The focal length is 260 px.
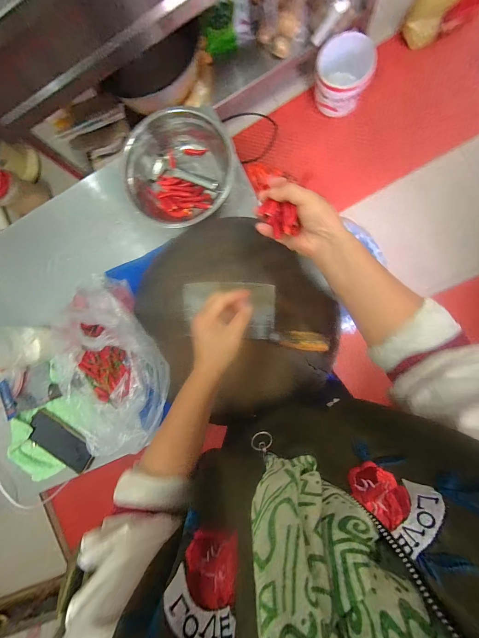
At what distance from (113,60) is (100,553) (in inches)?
55.55

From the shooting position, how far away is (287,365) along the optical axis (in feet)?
1.591

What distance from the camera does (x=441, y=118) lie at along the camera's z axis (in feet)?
3.876

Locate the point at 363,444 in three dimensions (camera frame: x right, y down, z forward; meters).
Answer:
(0.121, 0.123, 0.258)

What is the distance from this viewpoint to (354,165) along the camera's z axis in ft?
4.309

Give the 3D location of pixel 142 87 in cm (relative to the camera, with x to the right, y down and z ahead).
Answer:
(-38.8, -92.6, 105.4)

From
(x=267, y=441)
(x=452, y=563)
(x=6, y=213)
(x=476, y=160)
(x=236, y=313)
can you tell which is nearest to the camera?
(x=452, y=563)

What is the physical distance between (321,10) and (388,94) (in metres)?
0.457

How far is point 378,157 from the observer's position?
1.281 meters

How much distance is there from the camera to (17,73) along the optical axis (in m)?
0.944

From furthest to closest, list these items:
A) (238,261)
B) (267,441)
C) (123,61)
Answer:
(123,61) > (238,261) > (267,441)

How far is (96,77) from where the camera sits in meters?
0.990

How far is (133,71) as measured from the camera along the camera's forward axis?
3.298ft

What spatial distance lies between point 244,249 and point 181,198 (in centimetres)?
18.0

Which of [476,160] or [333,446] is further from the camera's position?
[476,160]

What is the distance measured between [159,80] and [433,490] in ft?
4.719

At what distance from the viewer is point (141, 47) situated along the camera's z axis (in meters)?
0.951

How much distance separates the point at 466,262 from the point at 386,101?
0.848 metres

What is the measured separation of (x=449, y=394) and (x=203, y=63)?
4.812ft

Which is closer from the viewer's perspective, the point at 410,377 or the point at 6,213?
the point at 410,377

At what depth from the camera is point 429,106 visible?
1200mm

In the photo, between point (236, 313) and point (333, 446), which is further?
point (236, 313)

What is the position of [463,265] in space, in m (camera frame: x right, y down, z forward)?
(0.973, -0.233, 1.144)
